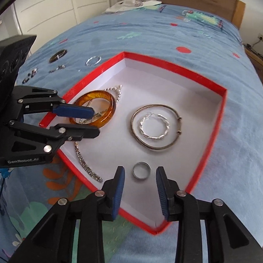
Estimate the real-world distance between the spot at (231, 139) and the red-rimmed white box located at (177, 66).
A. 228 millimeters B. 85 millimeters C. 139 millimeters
C
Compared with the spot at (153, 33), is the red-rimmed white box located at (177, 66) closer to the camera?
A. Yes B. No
A
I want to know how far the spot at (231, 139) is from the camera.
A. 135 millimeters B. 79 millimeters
A
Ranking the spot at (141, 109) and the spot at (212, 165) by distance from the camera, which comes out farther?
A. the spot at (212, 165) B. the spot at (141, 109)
B
